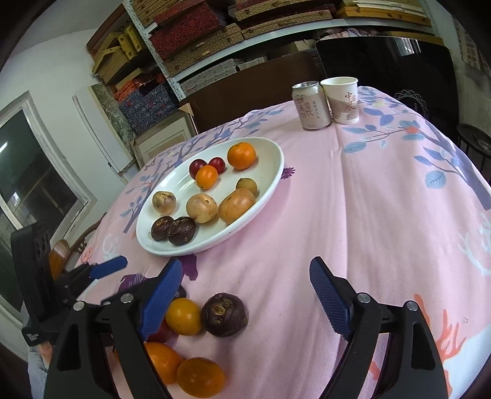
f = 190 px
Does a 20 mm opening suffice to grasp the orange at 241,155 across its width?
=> no
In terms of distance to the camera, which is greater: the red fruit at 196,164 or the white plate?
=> red fruit
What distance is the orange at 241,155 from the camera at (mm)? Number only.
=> 286
